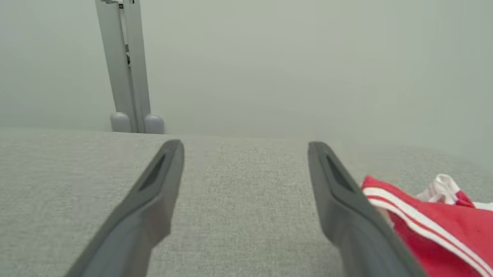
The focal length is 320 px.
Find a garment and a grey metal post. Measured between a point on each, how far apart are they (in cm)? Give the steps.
Garment: at (490, 272), depth ≈ 16.2 cm
Grey metal post: at (117, 17), depth ≈ 58.9 cm
Difference in the image plane ≈ 44.9 cm
Depth difference = 58.9 - 16.2 = 42.7 cm
Straight-line distance = √(difference in the image plane² + depth difference²) = √(44.9² + 42.7²) = 62.0 cm
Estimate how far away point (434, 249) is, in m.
0.182
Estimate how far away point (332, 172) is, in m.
0.091
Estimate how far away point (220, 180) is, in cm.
31.0
